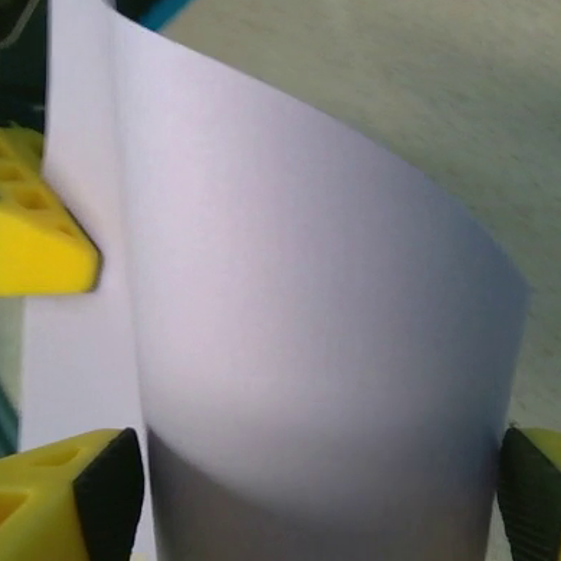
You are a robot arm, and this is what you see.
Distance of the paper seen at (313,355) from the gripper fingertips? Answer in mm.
26
